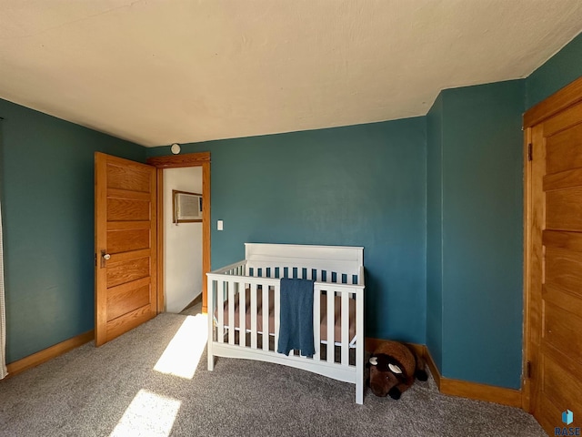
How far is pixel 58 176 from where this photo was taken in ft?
7.26

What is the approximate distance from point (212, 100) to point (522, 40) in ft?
6.30

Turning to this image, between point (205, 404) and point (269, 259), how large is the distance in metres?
1.33

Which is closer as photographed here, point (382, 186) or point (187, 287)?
point (382, 186)

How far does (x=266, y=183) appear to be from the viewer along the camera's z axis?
271cm

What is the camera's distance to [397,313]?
230cm

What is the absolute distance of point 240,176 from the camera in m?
2.79

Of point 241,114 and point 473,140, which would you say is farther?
point 241,114

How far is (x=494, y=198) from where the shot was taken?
162cm

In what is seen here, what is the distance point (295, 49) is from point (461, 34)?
834 millimetres

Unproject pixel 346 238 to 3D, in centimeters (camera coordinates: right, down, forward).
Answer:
(56, 21, 245)

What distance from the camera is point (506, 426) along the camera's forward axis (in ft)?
4.73

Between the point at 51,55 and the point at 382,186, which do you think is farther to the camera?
the point at 382,186

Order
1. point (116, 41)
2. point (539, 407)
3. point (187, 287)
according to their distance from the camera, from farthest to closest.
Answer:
point (187, 287) → point (539, 407) → point (116, 41)

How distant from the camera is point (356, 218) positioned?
2408 millimetres

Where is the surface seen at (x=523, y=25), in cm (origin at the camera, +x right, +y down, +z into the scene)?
(110, -92, 113)

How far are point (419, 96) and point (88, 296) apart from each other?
3.62m

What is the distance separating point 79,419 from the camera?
149 centimetres

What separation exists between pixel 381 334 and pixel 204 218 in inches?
91.7

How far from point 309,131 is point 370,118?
617mm

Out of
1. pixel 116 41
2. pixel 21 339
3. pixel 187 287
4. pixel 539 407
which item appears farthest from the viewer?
pixel 187 287

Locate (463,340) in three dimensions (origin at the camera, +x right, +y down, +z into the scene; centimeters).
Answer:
(122, 87, 169)

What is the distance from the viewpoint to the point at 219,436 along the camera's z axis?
1.38 metres
